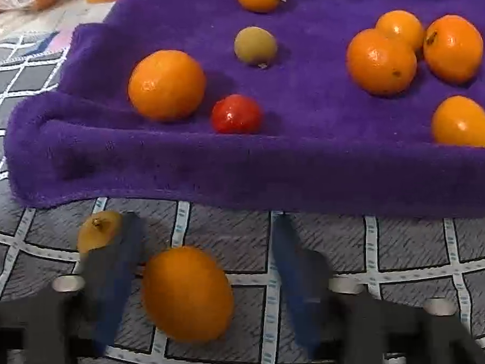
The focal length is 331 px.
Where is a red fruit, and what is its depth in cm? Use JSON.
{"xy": [235, 114], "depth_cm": 15.0}
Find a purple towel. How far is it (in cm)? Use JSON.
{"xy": [307, 169], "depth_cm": 12.1}
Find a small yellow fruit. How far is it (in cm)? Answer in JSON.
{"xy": [98, 227], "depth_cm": 12.7}
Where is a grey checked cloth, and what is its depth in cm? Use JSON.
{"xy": [440, 282], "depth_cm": 10.4}
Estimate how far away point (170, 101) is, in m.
0.164
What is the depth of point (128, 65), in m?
0.199
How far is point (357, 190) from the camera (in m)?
0.121
